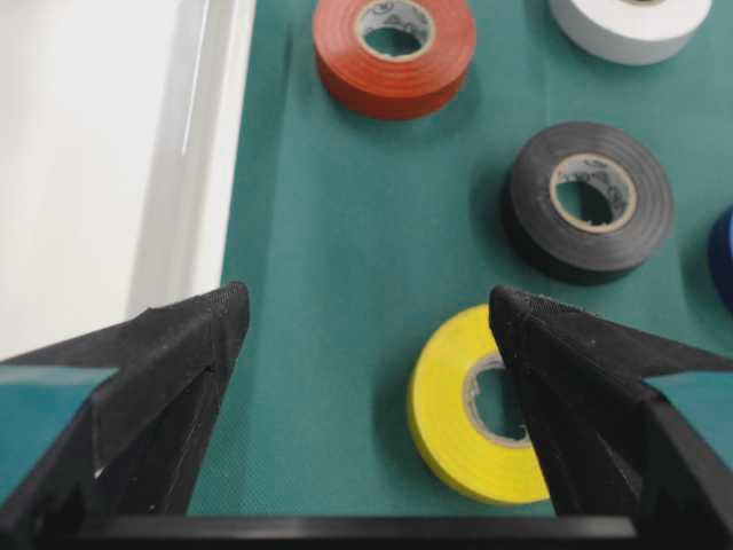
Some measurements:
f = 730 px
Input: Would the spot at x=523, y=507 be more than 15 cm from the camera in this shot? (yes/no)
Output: Yes
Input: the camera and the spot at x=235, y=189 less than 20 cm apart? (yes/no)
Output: No
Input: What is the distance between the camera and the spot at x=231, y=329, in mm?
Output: 153 mm
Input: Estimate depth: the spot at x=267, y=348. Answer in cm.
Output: 29 cm
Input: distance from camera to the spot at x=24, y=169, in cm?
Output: 31 cm
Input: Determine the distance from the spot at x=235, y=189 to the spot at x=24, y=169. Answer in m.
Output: 0.09 m
